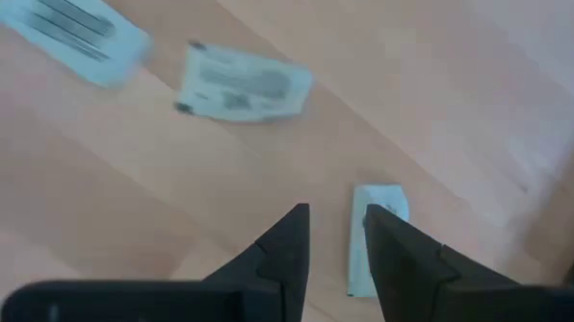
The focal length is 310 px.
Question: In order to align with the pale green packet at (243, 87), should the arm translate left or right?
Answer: Left.

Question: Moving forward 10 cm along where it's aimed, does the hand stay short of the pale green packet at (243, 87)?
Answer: No.

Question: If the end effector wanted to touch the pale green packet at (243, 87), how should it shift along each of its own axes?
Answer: Left: 4.1 cm / up: 4.1 cm / forward: 5.1 cm.

